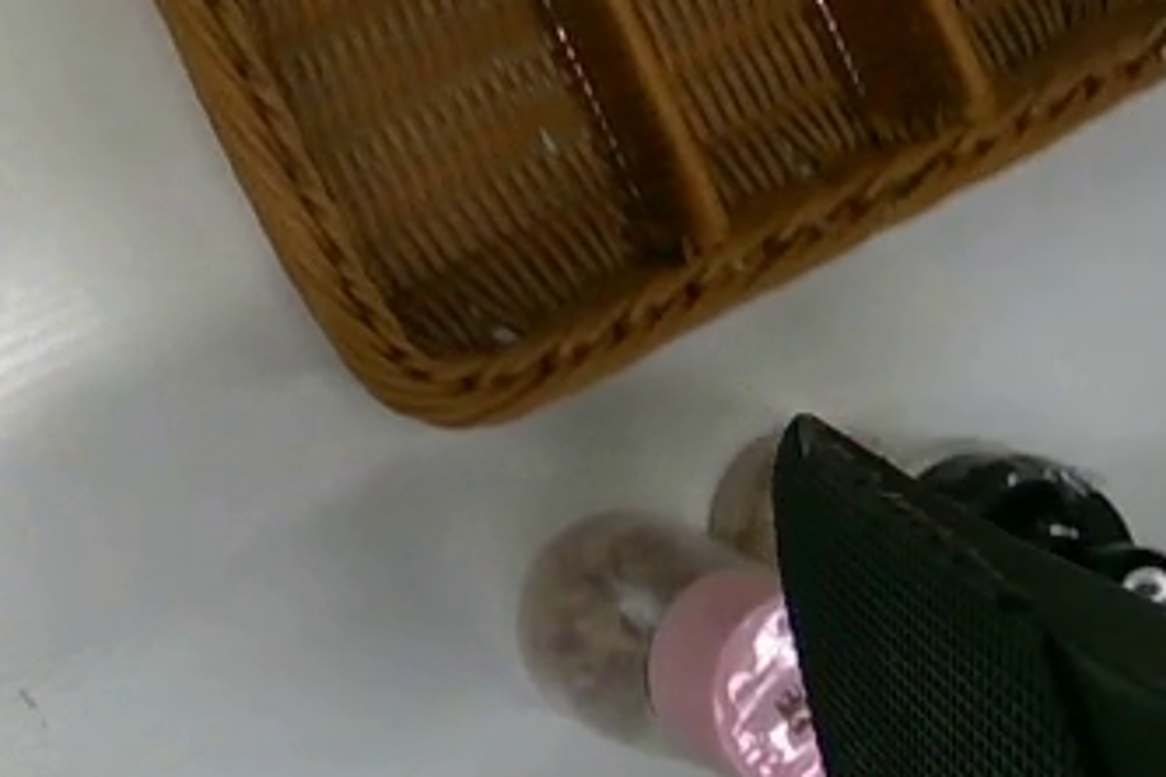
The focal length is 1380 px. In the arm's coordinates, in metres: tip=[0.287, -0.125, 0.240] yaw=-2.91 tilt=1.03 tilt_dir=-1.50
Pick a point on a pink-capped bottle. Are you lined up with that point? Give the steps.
Pink-capped bottle: at (656, 673)
Going straight down, the gripper lands at: (182, 443)
Offset right in the image ≈ 0.103 m
Offset up in the image ≈ -0.053 m
Image right, in the arm's axes = (cos(yaw), sin(yaw)) = (cos(-2.91), sin(-2.91)) = (-0.973, -0.230)
Image up, in the arm's axes = (-sin(yaw), cos(yaw)) = (0.230, -0.973)
Move = offset right · image right + offset up · image up = 0.103 · (-0.973, -0.230) + (-0.053) · (0.230, -0.973) = (-0.112, 0.028) m
New position = tip + move = (0.287, -0.125) + (-0.112, 0.028) = (0.175, -0.097) m
Distance to move = √((-0.112)² + 0.028²) = 0.115 m
Lined up (within 0.02 m)? 0.115 ≥ 0.02, so no
